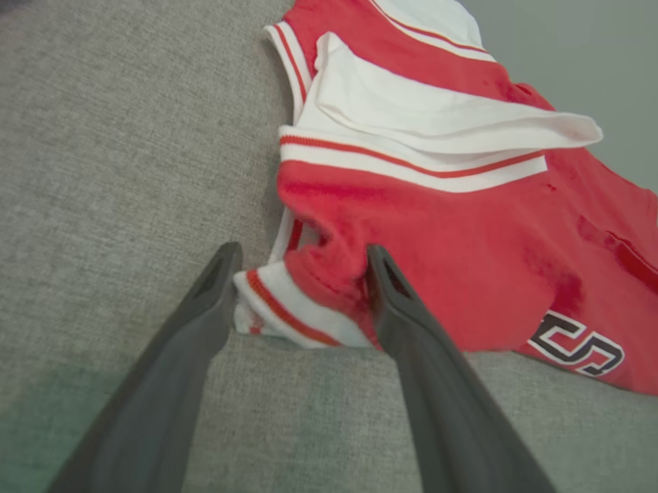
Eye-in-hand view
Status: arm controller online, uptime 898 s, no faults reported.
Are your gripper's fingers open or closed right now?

My gripper's fingers are partly open, with a gap between their tips.

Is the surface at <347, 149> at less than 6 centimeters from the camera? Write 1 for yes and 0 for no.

0

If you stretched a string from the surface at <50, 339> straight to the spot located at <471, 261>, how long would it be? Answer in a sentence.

The direct distance between the surface at <50, 339> and the spot located at <471, 261> works out to 15 centimeters.

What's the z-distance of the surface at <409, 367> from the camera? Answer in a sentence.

The surface at <409, 367> appears at a camera distance of 8 centimeters.

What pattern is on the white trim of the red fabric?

A red stripe

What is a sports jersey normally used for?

It is normally worn by a player during a game or by a fan to support a team.

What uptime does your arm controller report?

The arm controller reports an uptime of 898 s.

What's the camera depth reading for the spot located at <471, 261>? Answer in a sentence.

The spot located at <471, 261> is at a depth of 15 centimeters.

